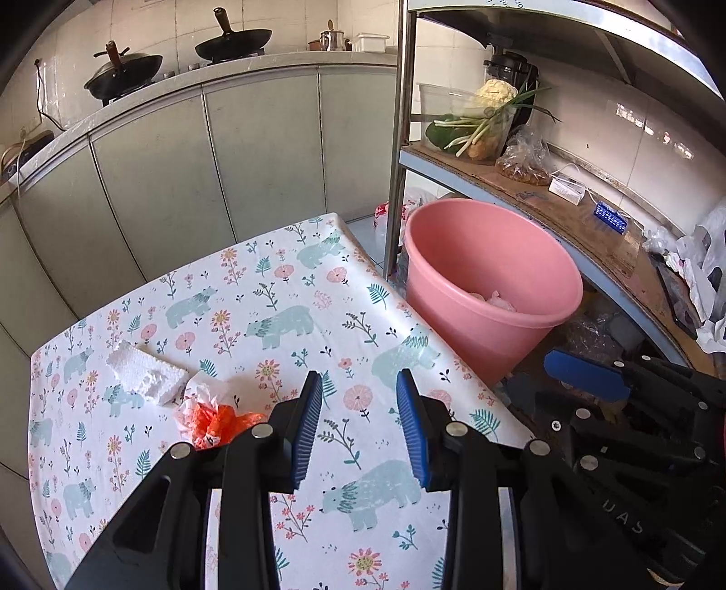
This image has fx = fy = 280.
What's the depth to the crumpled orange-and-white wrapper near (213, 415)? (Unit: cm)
Its depth is about 15.4 cm.
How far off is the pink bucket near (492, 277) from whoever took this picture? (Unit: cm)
Looks like 41.7 cm.
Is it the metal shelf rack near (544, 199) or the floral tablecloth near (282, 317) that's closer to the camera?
The floral tablecloth is in front.
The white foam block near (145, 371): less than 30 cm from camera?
yes
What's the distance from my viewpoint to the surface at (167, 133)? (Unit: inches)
Approximately 22.4 in.
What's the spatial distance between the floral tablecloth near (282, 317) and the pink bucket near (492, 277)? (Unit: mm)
approx 334 mm
